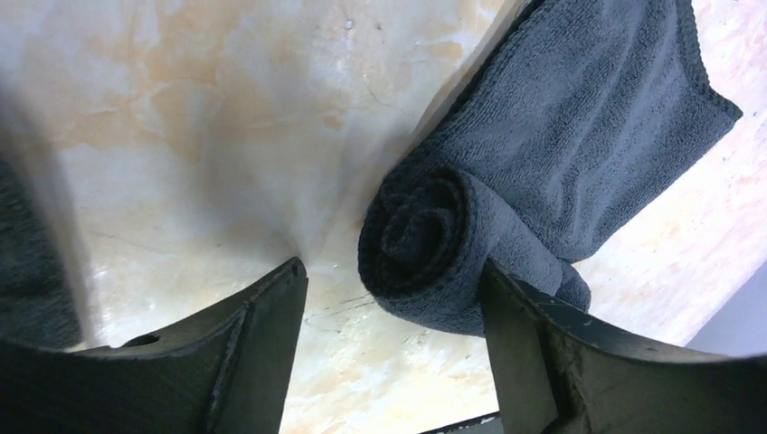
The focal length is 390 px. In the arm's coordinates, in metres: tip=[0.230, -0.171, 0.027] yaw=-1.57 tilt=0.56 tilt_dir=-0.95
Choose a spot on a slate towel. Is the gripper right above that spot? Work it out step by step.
Slate towel: at (590, 115)
Going straight down, the gripper lands at: (389, 267)
Error right in the image ≈ 0.098 m
Error up in the image ≈ 0.045 m
Image right, in the arm's axes = (cos(yaw), sin(yaw)) = (cos(-1.57), sin(-1.57)) = (0.001, -1.000)
Image up, in the arm's axes = (-sin(yaw), cos(yaw)) = (1.000, 0.001)
Move = error right × image right + error up × image up = 0.098 × (0.001, -1.000) + 0.045 × (1.000, 0.001) = (0.045, -0.098) m
Goal = tip + move = (0.230, -0.171) + (0.045, -0.098) = (0.275, -0.269) m
Distance to move = √(0.045² + (-0.098)²) = 0.108 m
Lined up (within 0.02 m)? 0.108 ≥ 0.02, so no
